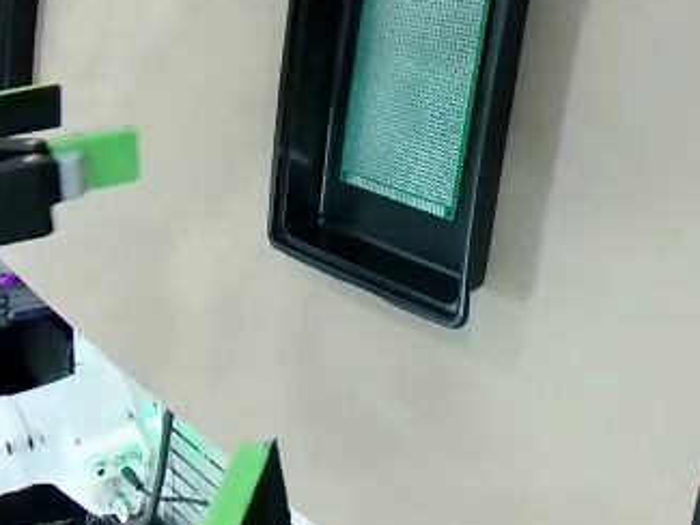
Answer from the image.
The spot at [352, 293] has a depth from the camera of 17 inches.
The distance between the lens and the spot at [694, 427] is 11 inches.
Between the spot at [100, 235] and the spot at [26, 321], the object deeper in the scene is the spot at [26, 321].
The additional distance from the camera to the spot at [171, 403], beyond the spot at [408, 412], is 7 inches.
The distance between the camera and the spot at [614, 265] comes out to 12 inches.
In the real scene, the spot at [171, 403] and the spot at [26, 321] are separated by 92 inches, point to point.
